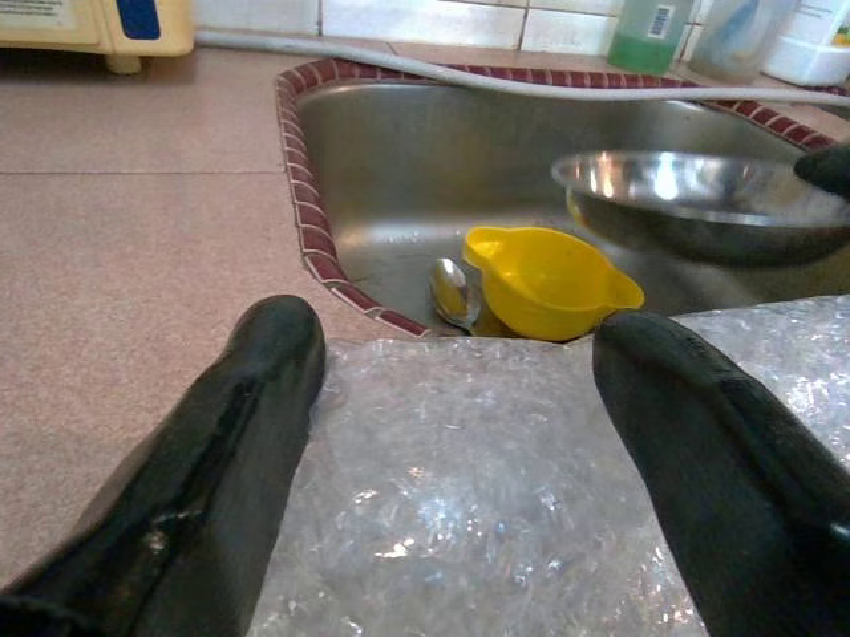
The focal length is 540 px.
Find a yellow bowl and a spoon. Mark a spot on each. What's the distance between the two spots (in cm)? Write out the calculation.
Yellow bowl: at (550, 285), depth ~ 39.5 cm
Spoon: at (456, 299), depth ~ 41.5 cm
Gap in the image plane ~ 6.9 cm
Depth gap = 41.5 - 39.5 = 2.0 cm
Total distance = sqrt(gap in the image plane**2 + depth gap**2) = sqrt(6.9**2 + 2.0**2) = 7.2 cm
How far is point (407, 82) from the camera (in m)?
0.418
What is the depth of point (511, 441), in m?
0.102
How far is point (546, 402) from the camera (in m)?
0.110
